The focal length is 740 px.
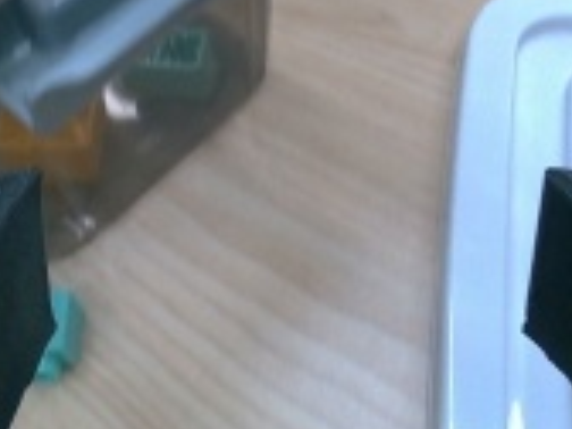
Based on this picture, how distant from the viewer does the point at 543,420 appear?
0.202m

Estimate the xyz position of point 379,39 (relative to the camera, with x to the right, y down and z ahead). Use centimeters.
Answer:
(3.5, -6.7, 28.2)

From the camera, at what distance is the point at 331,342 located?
223 millimetres

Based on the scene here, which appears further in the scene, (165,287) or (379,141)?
(379,141)

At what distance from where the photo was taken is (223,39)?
0.740 feet

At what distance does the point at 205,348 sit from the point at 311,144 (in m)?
0.081

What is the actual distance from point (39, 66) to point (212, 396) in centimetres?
11.1

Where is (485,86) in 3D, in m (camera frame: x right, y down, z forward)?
(0.067, -0.044, 0.254)

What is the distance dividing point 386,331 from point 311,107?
8.7 centimetres

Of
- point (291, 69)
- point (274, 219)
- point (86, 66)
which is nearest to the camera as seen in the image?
point (86, 66)

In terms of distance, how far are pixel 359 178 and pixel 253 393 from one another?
0.262ft

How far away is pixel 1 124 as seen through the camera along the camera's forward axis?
0.172 meters

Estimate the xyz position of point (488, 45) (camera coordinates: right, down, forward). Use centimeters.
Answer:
(7.1, -5.9, 26.3)

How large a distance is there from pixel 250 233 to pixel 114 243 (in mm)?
45

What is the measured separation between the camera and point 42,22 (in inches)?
5.73

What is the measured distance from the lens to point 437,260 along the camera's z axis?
0.234 m

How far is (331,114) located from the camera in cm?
26.5

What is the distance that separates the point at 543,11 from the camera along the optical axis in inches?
10.60

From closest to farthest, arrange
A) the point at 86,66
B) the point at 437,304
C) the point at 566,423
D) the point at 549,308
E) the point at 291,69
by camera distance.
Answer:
the point at 549,308 → the point at 86,66 → the point at 566,423 → the point at 437,304 → the point at 291,69

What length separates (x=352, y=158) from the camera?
25.5cm

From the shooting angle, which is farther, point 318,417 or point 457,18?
point 457,18

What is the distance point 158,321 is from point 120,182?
0.149ft

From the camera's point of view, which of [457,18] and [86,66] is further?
[457,18]
